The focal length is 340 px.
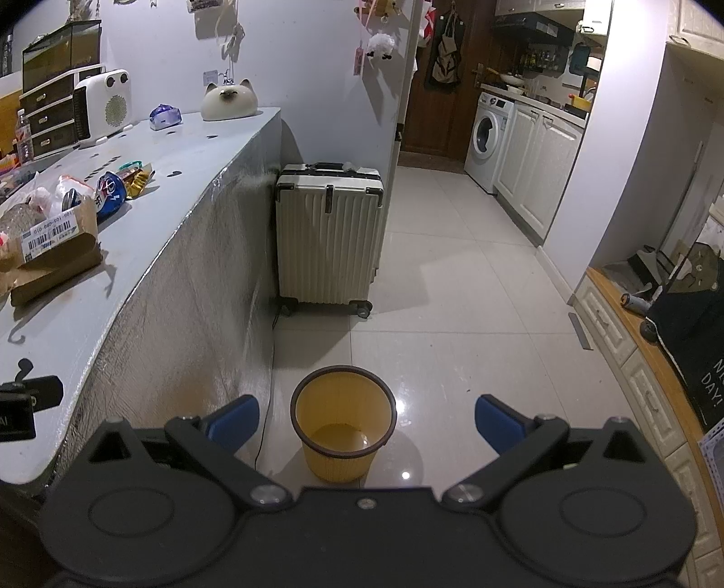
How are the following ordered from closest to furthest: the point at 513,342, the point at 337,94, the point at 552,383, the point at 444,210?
the point at 337,94 < the point at 552,383 < the point at 513,342 < the point at 444,210

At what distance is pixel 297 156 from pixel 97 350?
1083 millimetres

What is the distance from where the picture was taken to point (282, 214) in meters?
1.02

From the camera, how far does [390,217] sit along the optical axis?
79.97 inches

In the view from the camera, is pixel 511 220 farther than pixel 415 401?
Yes

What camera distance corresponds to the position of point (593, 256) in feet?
4.59

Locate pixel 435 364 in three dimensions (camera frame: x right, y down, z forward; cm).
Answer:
(24.3, 18.5, 121.9)

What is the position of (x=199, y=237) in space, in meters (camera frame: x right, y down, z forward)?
(-0.233, -0.106, 0.410)

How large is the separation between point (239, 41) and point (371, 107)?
53.0 centimetres

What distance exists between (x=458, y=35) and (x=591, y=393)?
10.089 feet

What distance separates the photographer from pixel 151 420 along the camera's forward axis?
0.28 metres

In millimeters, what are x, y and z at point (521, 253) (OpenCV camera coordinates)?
(936, -381, 1921)

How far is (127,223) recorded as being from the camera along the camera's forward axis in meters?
0.35

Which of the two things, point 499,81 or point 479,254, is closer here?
point 479,254

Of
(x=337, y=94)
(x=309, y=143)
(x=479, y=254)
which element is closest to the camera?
(x=337, y=94)

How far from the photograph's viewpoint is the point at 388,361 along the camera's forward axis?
121.0cm

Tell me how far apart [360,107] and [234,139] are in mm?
554

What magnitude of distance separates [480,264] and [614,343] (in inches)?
32.75

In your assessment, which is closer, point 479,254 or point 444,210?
point 479,254

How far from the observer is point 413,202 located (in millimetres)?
2251

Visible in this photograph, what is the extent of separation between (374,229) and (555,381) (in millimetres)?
928

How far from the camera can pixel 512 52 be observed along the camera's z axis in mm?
2294

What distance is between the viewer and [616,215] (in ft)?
4.02
